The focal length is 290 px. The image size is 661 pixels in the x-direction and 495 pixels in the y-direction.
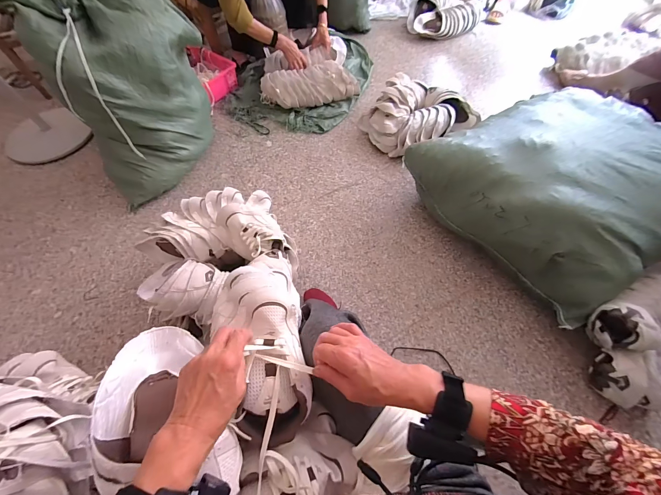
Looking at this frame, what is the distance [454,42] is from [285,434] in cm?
227.2

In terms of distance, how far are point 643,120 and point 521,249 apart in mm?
715

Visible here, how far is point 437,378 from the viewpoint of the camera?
331 millimetres

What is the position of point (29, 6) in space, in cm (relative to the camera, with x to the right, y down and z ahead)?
(-81.7, -65.4, 78.5)

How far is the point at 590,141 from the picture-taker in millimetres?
907

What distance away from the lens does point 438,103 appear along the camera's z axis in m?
1.327

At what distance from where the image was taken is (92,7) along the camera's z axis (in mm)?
830

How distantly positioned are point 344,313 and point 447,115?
114.5cm

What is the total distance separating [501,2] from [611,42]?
0.754 meters

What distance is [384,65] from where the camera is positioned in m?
1.672

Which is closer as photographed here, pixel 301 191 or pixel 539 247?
pixel 539 247

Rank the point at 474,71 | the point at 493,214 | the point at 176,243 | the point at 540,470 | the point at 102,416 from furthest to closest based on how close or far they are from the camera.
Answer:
1. the point at 474,71
2. the point at 493,214
3. the point at 176,243
4. the point at 102,416
5. the point at 540,470

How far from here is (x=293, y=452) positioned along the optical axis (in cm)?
38.9

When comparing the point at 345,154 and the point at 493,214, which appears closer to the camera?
the point at 493,214

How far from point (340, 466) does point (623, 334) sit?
849 millimetres

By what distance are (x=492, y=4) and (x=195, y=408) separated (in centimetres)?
279.6

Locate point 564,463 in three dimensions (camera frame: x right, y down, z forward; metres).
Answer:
(0.214, 0.198, 0.265)

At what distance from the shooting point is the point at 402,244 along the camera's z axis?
106.3cm

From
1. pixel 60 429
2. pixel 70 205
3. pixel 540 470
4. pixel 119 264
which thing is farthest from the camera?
pixel 70 205

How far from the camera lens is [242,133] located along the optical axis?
4.472 feet

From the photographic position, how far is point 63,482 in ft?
1.522

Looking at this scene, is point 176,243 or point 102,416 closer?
point 102,416

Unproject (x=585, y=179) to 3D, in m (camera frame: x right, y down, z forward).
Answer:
(0.735, -0.197, 0.835)
